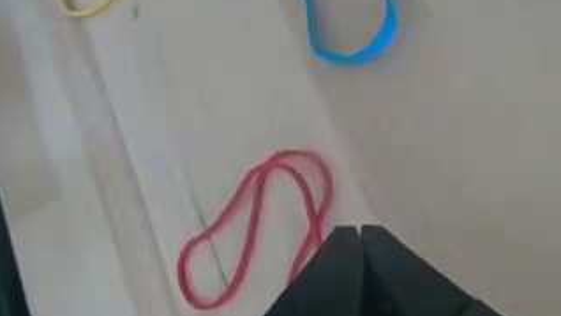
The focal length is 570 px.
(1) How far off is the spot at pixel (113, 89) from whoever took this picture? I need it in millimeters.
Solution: 262
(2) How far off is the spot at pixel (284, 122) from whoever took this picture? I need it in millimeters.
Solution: 215
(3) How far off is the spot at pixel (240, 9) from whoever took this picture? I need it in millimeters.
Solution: 229
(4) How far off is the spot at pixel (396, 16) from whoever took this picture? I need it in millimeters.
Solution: 195
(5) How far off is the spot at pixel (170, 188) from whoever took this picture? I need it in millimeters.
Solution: 242
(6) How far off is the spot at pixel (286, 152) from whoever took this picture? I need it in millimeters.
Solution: 214
